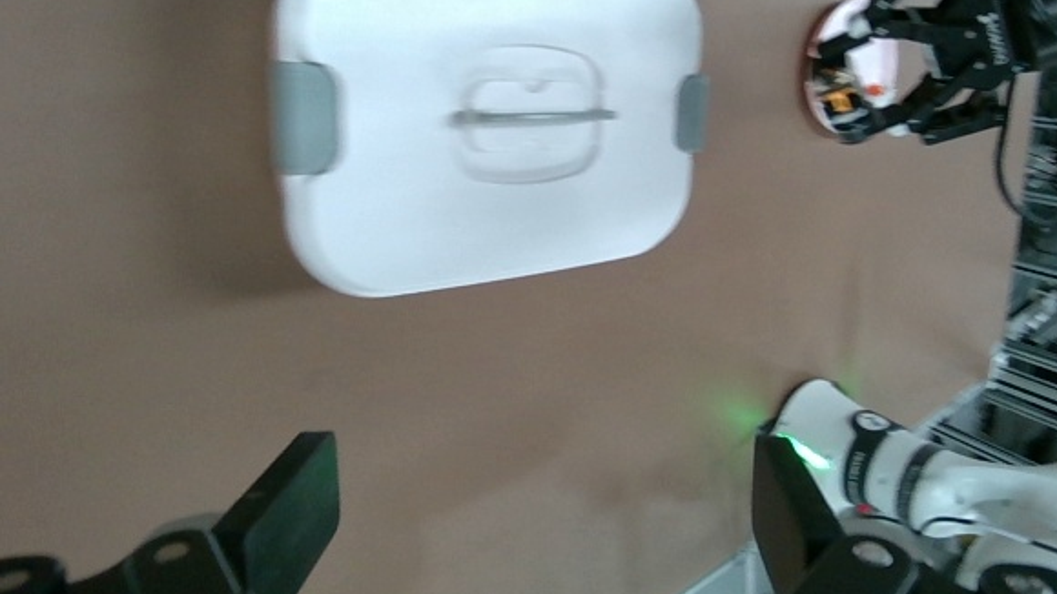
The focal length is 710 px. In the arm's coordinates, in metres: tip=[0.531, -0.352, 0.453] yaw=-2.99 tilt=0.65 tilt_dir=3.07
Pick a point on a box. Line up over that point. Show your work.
Box: pixel (483, 108)
Spot straight below the gripper: (211, 185)
Offset right in the image: about 0.151 m
Offset up in the image: about 0.057 m
Image right, in the arm's axes = (cos(yaw), sin(yaw)) = (cos(-2.99), sin(-2.99)) = (-0.989, -0.151)
Image up, in the arm's axes = (-sin(yaw), cos(yaw)) = (0.151, -0.989)
Move = offset right * image right + offset up * image up = 0.151 * (-0.989, -0.151) + 0.057 * (0.151, -0.989) = (-0.141, -0.079) m
Goal = tip + move = (0.531, -0.352) + (-0.141, -0.079) = (0.390, -0.431) m
Distance to move = sqrt((-0.141)^2 + (-0.079)^2) = 0.162 m
Already lined up (within 0.02 m)? 0.162 >= 0.02, so no
